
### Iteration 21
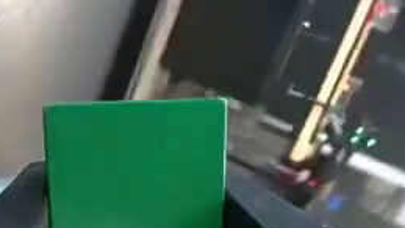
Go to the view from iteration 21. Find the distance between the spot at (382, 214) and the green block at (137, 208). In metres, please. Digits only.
3.06
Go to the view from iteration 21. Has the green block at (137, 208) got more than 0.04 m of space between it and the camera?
yes

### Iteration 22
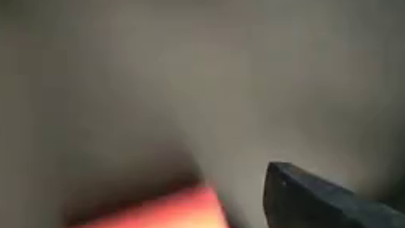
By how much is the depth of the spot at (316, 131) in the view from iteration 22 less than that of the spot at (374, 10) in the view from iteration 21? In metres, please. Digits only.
2.33
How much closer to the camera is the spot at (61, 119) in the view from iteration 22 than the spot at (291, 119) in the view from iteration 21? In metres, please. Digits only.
2.45

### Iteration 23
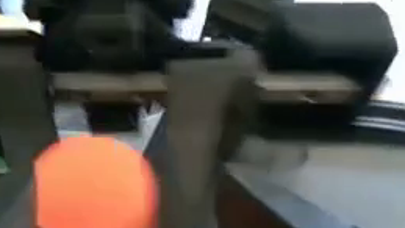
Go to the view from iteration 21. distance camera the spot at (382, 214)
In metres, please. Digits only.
2.95
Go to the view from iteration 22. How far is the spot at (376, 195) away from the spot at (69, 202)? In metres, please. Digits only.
0.13
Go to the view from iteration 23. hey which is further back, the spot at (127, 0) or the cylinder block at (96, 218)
spot at (127, 0)
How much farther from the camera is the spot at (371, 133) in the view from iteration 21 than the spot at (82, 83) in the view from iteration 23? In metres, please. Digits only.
2.83
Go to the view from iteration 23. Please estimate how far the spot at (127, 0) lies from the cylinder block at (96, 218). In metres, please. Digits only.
0.08
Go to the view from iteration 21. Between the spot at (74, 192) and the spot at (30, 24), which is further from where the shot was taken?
spot at (30, 24)
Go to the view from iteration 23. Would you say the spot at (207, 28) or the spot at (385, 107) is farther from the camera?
spot at (385, 107)
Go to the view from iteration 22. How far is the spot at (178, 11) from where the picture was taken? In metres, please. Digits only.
0.18
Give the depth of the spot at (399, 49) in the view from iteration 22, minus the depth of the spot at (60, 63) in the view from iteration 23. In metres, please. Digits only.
0.04
